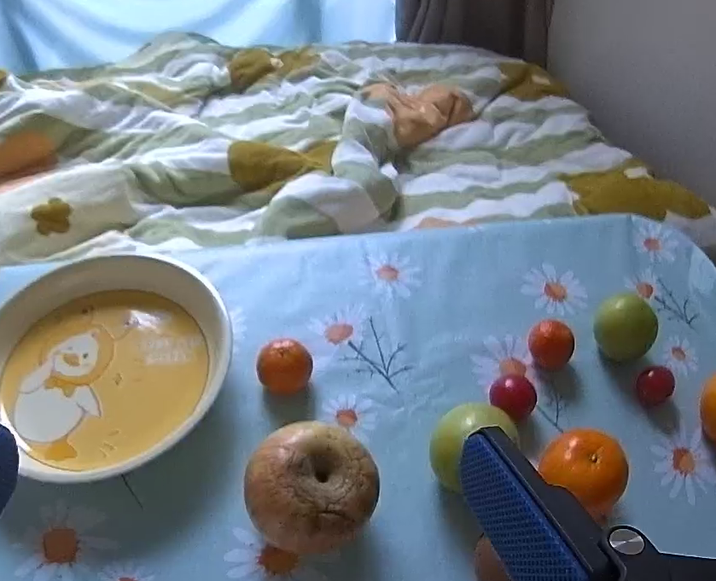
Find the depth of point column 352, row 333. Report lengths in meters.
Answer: 0.393 m
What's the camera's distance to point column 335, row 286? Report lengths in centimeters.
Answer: 42.5 cm
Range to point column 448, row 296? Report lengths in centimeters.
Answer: 42.4 cm
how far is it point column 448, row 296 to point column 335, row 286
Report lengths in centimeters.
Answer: 9.2 cm
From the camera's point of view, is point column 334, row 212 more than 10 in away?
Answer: yes
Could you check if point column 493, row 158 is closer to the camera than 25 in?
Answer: no
